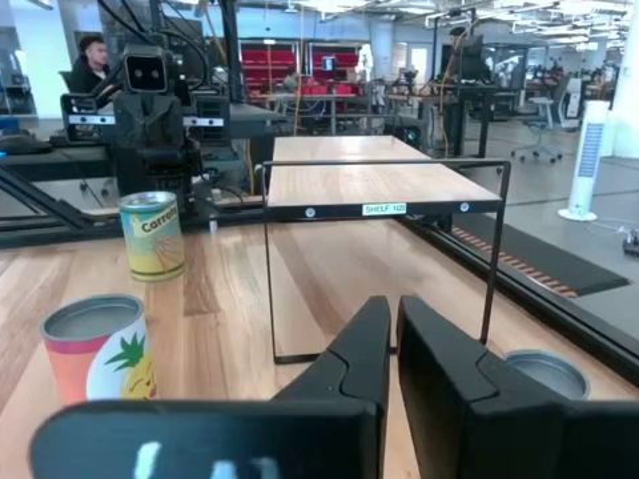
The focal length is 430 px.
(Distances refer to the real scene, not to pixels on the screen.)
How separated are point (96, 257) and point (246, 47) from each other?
12.117 feet

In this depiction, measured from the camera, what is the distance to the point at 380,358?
69 millimetres

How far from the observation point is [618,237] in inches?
105.68

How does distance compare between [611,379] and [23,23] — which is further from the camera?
[23,23]

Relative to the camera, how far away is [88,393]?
0.304 metres

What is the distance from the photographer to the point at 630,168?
4.216m

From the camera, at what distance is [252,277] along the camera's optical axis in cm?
56.3

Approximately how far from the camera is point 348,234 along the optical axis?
709 millimetres

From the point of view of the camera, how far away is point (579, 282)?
2.131 m

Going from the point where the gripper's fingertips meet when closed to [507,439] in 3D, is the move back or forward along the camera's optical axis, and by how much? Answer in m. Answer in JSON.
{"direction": "back", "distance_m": 0.063}

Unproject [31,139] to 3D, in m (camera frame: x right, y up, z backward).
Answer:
(-0.680, 0.238, -1.081)

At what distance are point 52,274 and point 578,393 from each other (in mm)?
610

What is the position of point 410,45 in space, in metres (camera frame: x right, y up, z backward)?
(0.863, 1.824, -4.040)

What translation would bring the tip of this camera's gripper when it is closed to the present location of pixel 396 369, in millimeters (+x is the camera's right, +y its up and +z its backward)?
(45, -89, -251)

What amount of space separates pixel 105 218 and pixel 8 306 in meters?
0.245

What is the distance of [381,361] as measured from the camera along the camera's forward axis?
68 millimetres

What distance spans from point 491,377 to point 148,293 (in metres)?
0.523

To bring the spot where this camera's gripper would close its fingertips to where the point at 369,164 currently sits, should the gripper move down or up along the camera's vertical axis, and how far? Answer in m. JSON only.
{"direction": "up", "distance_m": 0.101}

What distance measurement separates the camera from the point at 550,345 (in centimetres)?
40.2

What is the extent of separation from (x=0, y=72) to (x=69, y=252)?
12.650ft

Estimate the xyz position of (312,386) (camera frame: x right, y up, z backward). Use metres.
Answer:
(-0.001, -0.021, -0.061)

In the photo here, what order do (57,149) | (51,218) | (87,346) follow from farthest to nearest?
(57,149), (51,218), (87,346)

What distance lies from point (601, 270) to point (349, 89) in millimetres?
2675

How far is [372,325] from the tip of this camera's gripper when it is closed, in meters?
0.026

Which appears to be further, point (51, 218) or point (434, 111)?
point (434, 111)

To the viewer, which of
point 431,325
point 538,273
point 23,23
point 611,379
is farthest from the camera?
point 23,23

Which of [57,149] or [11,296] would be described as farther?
[57,149]
